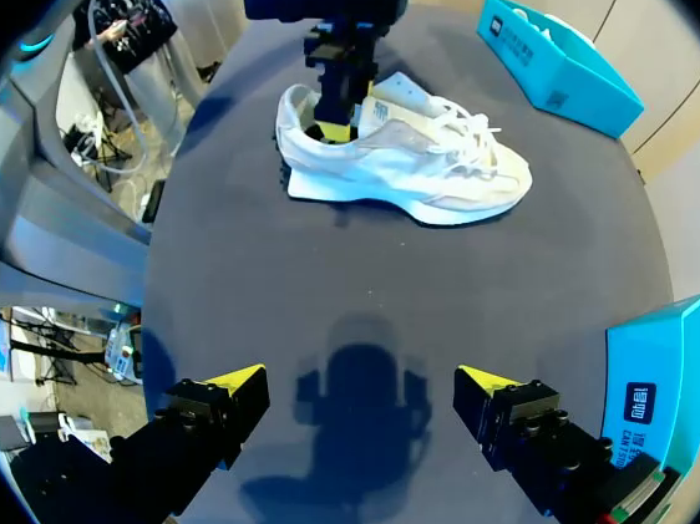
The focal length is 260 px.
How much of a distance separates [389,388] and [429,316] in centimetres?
8.3

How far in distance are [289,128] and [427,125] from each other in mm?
127

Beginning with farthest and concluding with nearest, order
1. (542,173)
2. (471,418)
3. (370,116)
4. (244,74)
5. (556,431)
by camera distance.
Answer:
(244,74)
(542,173)
(370,116)
(471,418)
(556,431)

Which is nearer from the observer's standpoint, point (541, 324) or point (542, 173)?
point (541, 324)

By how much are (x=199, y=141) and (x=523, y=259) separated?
50.4cm

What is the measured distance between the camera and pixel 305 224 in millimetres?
291

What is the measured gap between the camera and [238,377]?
0.089 m

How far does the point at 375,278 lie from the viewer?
268 mm

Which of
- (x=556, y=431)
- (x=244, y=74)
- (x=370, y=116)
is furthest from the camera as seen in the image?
(x=244, y=74)

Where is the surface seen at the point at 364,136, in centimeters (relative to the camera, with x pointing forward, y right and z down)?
(20.6, 1.1, -10.8)

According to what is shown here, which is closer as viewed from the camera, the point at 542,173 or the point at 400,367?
the point at 400,367

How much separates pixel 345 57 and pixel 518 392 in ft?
0.592

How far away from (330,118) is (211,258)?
212 millimetres

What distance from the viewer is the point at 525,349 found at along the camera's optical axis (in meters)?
0.233

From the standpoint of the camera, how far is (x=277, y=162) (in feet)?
1.050

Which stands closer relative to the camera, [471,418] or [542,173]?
[471,418]

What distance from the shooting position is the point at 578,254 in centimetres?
25.8

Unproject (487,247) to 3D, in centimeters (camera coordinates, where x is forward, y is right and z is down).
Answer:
(27.0, 15.6, -1.9)

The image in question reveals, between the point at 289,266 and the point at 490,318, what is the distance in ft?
0.732

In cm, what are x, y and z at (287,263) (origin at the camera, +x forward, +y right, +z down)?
(27.9, -6.8, 0.1)

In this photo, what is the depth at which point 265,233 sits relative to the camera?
0.954 ft

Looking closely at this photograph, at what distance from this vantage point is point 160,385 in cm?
24.5

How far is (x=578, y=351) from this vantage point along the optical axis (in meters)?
0.223
